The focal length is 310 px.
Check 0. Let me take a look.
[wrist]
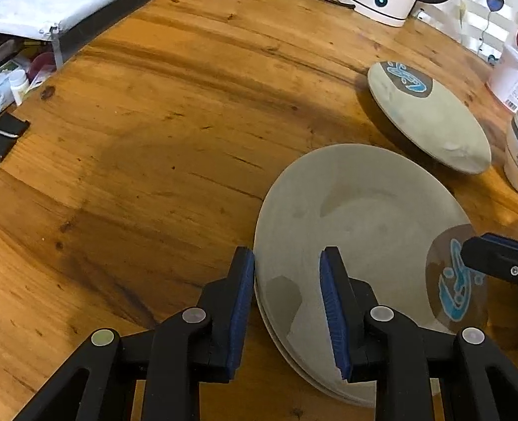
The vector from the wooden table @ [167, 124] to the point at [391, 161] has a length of 14.7 cm.
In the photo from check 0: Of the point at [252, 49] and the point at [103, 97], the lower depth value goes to the point at [103, 97].
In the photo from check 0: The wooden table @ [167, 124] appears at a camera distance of 18.6 cm.
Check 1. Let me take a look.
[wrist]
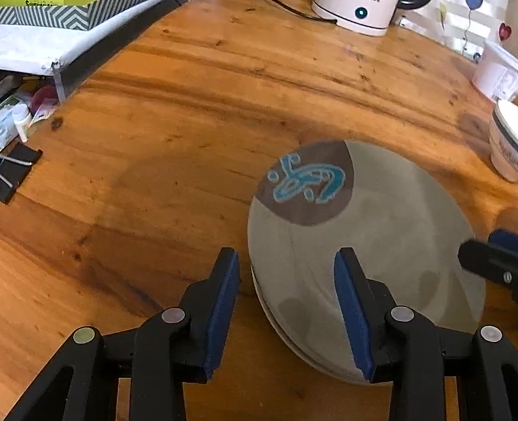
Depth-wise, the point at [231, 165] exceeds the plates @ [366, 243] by 5.7 cm.
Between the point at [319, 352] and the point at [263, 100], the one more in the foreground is the point at [319, 352].
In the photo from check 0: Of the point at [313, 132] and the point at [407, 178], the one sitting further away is the point at [313, 132].
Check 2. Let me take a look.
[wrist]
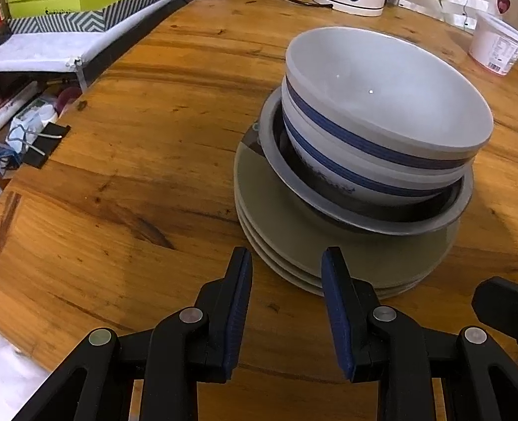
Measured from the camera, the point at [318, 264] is 14.7 cm away.
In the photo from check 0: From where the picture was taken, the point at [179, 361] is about 6.6 cm away.
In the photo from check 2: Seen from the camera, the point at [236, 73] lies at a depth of 29.0 cm.
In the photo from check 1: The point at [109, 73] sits 25.0 cm from the camera.
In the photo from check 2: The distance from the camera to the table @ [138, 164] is 21.6 cm.
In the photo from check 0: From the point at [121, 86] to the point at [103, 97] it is 1.6 cm.
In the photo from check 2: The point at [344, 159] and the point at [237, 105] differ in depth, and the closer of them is the point at [344, 159].
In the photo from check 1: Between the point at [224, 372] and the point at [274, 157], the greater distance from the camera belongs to the point at [274, 157].
